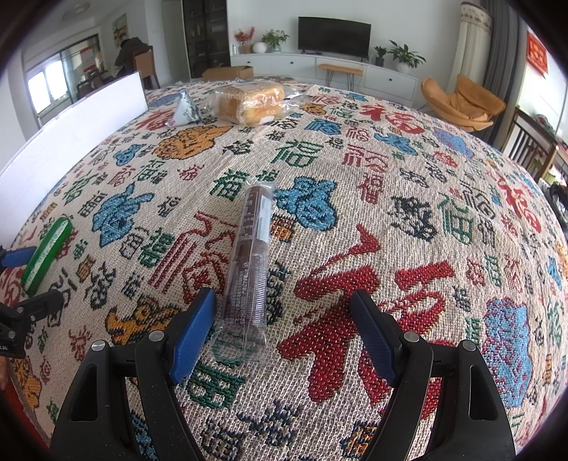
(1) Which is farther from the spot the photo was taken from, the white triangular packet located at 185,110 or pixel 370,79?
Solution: I'd go with pixel 370,79.
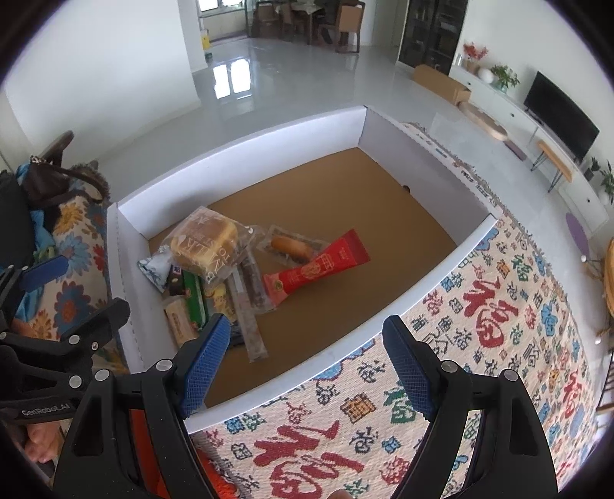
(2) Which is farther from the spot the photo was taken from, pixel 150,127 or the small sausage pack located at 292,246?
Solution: I'd go with pixel 150,127.
